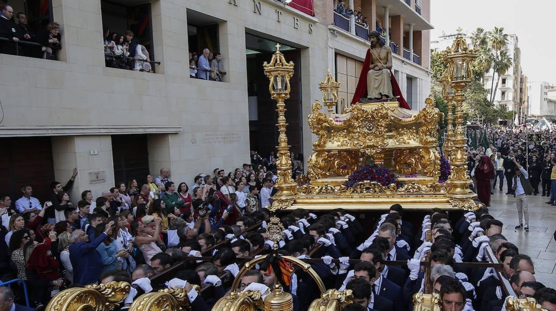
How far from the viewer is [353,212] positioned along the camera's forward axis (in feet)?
28.9

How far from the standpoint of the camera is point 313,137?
19.6 meters

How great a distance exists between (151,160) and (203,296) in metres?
9.14

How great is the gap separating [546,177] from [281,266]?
48.9 ft

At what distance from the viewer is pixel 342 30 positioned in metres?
21.3

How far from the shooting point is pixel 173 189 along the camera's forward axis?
9672mm

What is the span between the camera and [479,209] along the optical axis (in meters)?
7.82

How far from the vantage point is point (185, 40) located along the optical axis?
12.9 m

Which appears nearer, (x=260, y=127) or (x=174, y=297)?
(x=174, y=297)

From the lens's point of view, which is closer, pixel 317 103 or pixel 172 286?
pixel 172 286

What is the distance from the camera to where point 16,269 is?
5.72 metres

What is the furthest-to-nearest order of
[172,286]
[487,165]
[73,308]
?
1. [487,165]
2. [172,286]
3. [73,308]

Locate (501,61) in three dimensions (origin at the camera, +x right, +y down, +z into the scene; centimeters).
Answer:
(2865, -1208, 5344)

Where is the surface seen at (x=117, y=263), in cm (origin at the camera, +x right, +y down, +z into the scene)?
(-229, 154, 596)

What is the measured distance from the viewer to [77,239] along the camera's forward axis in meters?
5.95

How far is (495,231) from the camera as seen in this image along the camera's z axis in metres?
5.89

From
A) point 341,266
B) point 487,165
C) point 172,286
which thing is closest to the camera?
point 172,286

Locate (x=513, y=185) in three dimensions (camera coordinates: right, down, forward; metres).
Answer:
(5.95, 0.75, 10.51)

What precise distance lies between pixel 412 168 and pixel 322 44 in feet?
39.0

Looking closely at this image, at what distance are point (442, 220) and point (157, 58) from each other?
925cm

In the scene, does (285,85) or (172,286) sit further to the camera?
(285,85)

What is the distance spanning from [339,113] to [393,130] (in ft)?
43.7

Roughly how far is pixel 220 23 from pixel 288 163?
7560 millimetres
